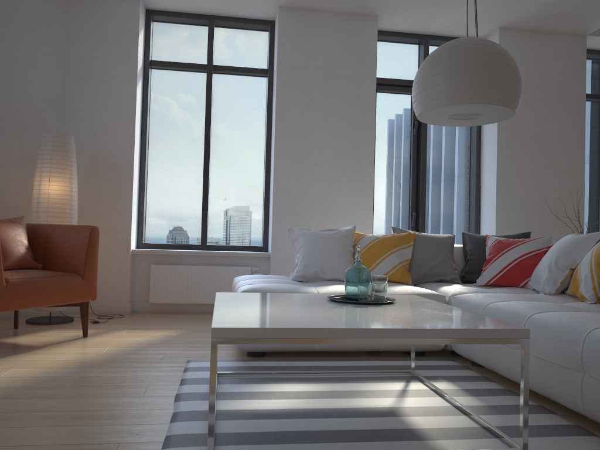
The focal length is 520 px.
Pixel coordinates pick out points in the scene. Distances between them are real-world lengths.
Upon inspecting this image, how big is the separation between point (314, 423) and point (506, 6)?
448 cm

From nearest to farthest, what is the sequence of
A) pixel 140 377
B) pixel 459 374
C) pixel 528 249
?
pixel 140 377 < pixel 459 374 < pixel 528 249

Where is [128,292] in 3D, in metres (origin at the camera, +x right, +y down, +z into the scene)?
(-1.58, 0.62, 4.78)

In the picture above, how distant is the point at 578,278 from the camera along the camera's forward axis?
9.91 feet

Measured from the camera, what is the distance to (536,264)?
3.69 m

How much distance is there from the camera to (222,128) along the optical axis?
5410mm

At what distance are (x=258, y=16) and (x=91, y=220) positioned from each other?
2622mm

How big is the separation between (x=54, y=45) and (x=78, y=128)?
2.48ft

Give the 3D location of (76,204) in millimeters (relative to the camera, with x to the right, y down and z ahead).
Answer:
(-1864, -173, 4332)

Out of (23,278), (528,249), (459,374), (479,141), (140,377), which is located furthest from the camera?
(479,141)

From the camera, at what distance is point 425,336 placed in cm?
174

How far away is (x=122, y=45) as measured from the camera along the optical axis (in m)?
4.83

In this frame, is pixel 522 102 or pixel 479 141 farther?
pixel 522 102

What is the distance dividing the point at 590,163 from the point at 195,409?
18.4 ft

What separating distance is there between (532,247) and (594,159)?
9.80ft

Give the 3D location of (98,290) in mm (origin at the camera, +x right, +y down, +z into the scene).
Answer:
(-1839, 597, 4747)

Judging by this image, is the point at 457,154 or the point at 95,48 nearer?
the point at 95,48

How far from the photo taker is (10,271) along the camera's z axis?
3323 mm

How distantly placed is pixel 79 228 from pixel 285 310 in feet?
7.38

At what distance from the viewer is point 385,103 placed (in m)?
5.67

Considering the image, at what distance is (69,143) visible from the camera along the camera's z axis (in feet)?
14.1

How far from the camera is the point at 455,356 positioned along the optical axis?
3396 mm

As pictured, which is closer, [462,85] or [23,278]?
[462,85]
